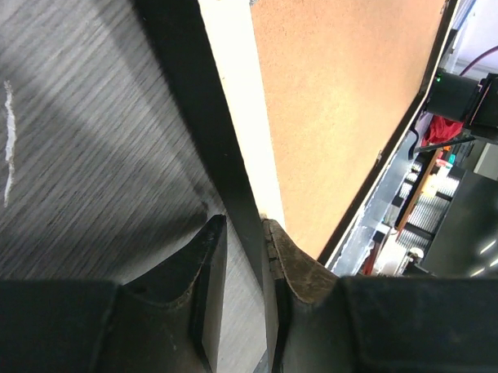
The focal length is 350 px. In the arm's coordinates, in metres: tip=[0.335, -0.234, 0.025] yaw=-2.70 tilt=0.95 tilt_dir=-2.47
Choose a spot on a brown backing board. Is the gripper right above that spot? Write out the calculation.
Brown backing board: pixel (347, 32)
Where the gripper would land: (238, 220)
Offset right in the picture ≈ 0.109 m
Offset up in the picture ≈ 0.049 m
Picture right, in the arm's axes = (cos(yaw), sin(yaw)) = (cos(-2.70), sin(-2.70)) = (-0.904, -0.427)
Picture up, in the arm's axes = (-sin(yaw), cos(yaw)) = (0.427, -0.904)
Move = offset right × picture right + offset up × picture up = 0.109 × (-0.904, -0.427) + 0.049 × (0.427, -0.904) = (-0.078, -0.091) m
Target = tip + move = (0.335, -0.234) + (-0.078, -0.091) = (0.257, -0.325) m
Distance to move = √((-0.078)² + (-0.091)²) = 0.120 m
Lined up (within 0.02 m)? 0.120 ≥ 0.02, so no
